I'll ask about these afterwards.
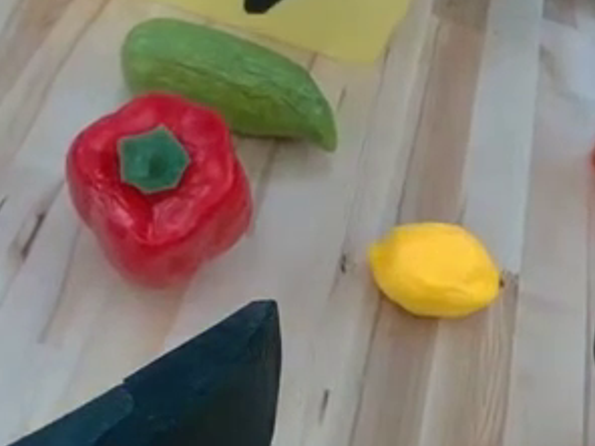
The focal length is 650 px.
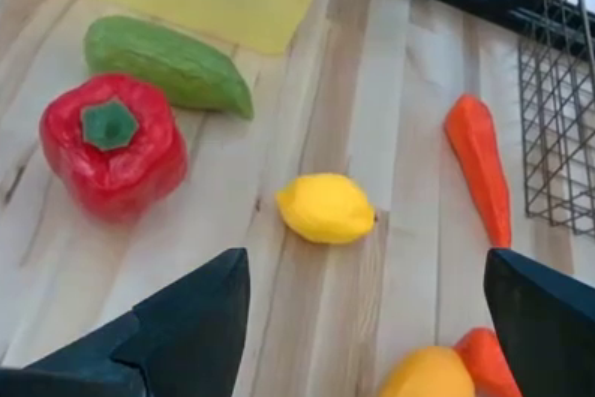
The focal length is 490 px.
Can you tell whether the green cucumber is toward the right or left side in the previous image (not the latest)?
left

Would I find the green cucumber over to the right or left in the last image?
left

